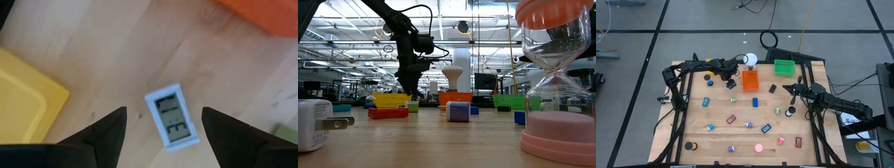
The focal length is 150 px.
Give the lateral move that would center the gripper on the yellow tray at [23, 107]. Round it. 6 inches left.
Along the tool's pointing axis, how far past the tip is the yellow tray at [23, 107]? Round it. Approx. 2 inches.
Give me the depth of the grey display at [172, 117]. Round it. Approx. 6 inches.
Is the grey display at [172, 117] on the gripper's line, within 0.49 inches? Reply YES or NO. NO.
